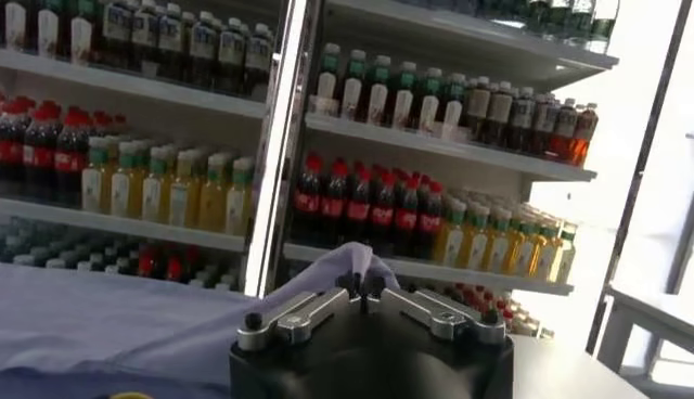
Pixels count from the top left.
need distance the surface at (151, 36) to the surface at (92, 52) 0.15 m.
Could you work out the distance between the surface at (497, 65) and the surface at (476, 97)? 0.31 m.
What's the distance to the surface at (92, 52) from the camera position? 0.92 m.
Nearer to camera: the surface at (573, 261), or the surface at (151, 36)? The surface at (151, 36).
